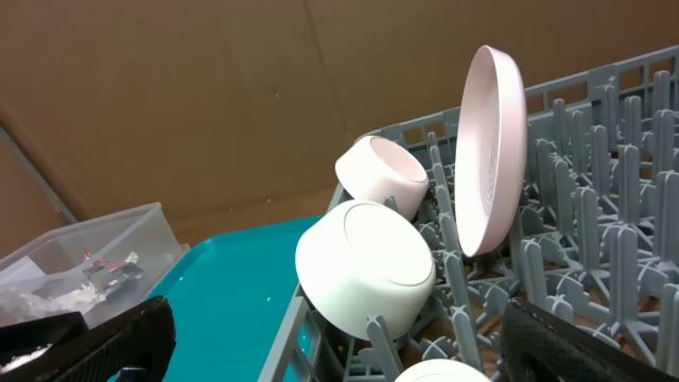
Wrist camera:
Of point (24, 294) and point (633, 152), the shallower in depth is point (633, 152).
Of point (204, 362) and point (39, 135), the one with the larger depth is point (39, 135).
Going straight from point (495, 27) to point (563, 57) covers 11 centimetres.
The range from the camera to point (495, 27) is 49 centimetres.
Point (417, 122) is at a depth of 52 centimetres.
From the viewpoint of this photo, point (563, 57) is 49 centimetres away.
